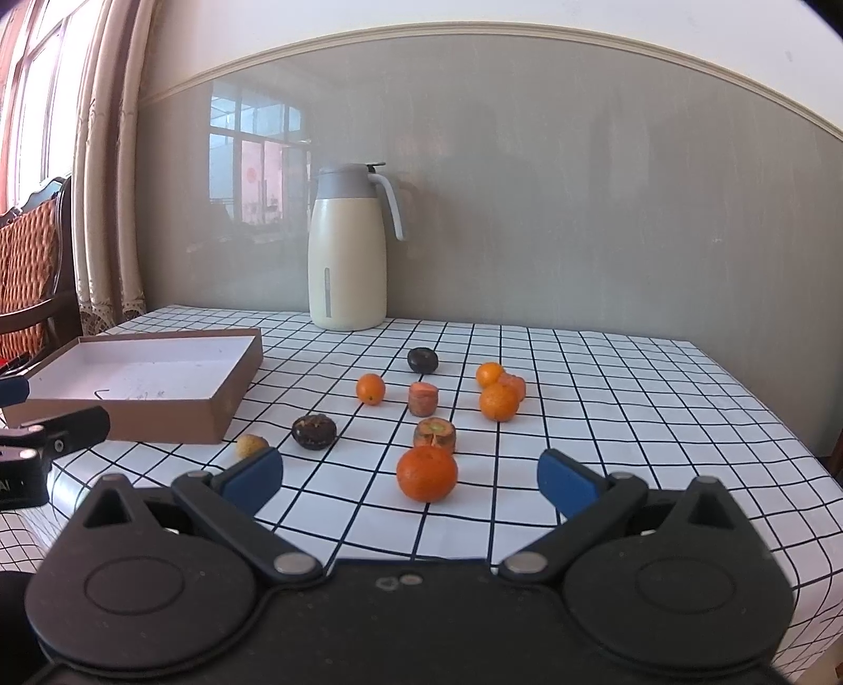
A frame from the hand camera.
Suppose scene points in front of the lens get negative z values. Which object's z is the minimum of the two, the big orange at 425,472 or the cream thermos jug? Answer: The cream thermos jug
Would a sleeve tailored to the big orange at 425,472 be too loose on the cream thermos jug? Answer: No
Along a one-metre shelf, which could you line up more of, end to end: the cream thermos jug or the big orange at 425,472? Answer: The big orange
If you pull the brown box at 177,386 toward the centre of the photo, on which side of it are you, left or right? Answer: Right
